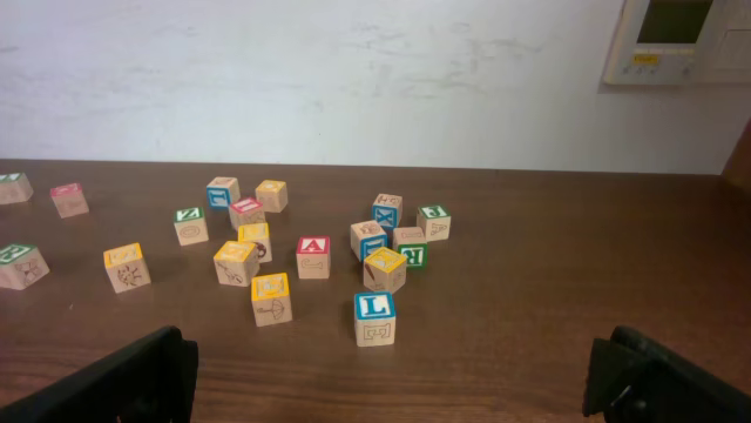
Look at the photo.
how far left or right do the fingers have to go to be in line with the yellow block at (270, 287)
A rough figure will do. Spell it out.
left: three inches
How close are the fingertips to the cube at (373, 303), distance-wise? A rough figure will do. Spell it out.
eight inches
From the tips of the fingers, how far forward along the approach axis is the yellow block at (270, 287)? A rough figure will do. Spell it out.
eight inches
